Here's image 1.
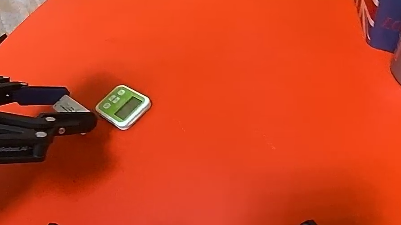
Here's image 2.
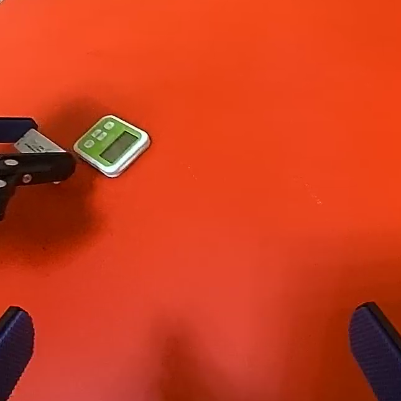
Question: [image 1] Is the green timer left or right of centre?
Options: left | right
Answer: left

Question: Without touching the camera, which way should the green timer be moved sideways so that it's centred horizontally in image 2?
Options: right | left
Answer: right

